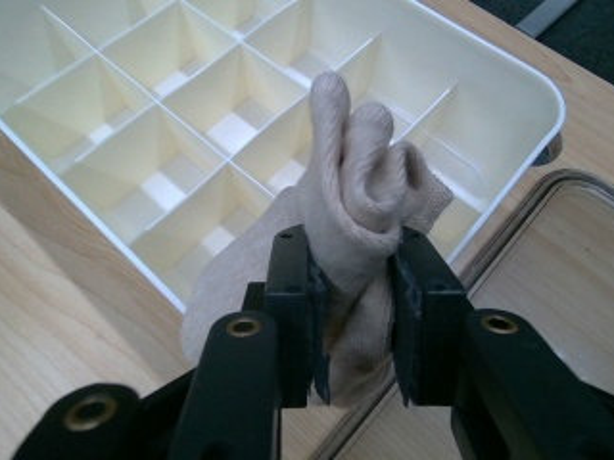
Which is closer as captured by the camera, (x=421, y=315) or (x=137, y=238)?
(x=421, y=315)

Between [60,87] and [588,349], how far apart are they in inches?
13.15

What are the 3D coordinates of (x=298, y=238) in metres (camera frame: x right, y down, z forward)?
(-0.002, 0.002, 0.091)

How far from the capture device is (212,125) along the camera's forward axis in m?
0.28

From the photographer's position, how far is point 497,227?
25.4 cm

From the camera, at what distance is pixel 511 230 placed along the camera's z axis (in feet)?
0.83

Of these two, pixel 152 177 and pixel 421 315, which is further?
pixel 152 177

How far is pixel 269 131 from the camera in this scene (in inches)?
9.03

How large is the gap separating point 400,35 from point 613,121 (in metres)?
0.17

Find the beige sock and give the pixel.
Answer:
[348, 206]

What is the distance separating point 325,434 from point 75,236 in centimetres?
18.3

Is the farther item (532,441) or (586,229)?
(586,229)

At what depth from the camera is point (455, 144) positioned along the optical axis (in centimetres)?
26.8

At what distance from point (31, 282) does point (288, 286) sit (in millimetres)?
229

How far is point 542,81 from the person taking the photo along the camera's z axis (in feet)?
0.67

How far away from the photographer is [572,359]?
224 mm

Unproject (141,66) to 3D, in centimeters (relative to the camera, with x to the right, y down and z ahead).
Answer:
(-11.1, -11.0, 27.9)

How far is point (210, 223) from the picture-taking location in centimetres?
24.2
